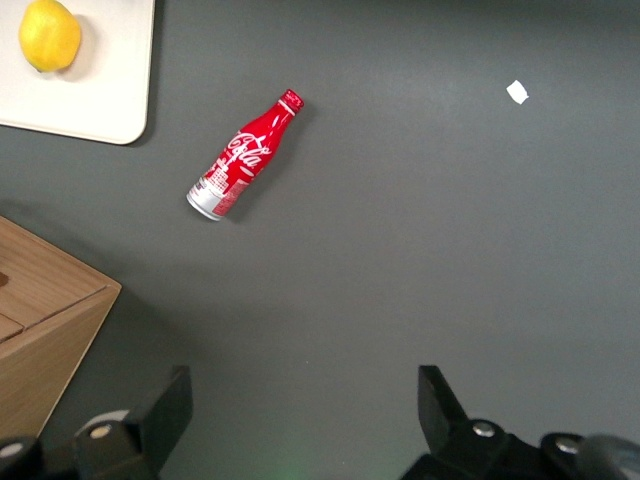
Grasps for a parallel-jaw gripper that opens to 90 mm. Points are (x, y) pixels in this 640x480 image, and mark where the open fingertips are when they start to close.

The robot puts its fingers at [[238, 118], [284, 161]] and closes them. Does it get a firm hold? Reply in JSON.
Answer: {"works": true}

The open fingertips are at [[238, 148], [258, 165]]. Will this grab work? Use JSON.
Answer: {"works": false, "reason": "too_narrow"}

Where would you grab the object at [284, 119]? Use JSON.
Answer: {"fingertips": [[228, 134], [271, 172]]}

